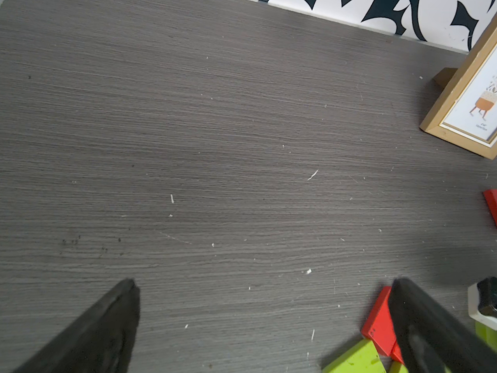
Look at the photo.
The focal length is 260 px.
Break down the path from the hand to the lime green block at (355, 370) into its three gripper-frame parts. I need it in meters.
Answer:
0.094m right, 0.213m down and 0.075m forward in the gripper frame.
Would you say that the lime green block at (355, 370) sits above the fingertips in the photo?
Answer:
No.
